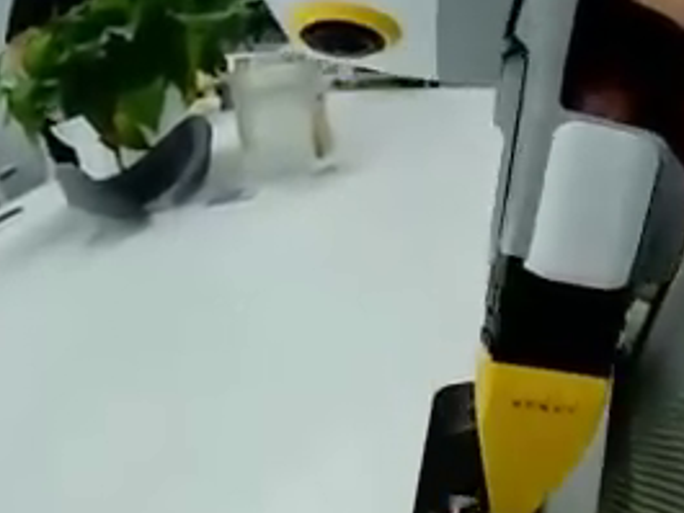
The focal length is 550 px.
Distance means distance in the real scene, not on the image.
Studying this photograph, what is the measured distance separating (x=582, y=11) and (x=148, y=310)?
1.036 ft

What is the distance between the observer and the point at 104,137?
23.01 inches

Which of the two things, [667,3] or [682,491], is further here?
[682,491]

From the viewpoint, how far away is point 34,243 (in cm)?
60.1

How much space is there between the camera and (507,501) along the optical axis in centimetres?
11.6

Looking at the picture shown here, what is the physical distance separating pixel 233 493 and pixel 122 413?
0.091 meters

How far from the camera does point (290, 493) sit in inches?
7.11

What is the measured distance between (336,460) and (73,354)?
8.17 inches

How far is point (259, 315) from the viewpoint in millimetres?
310

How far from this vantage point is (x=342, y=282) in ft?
1.095

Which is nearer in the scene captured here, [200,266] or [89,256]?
[200,266]

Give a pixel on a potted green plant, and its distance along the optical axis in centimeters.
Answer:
[117, 65], 54.0 centimeters

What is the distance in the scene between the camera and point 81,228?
1.978 ft

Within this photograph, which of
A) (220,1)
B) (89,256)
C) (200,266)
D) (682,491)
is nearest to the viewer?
(682,491)

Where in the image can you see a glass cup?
(285, 106)

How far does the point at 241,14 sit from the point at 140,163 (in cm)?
20.7

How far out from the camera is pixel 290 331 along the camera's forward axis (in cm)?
28.9

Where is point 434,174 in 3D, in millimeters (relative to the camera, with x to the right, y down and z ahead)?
(90, -85, 548)

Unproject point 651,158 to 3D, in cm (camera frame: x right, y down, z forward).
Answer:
(5.2, -2.1, 8.5)
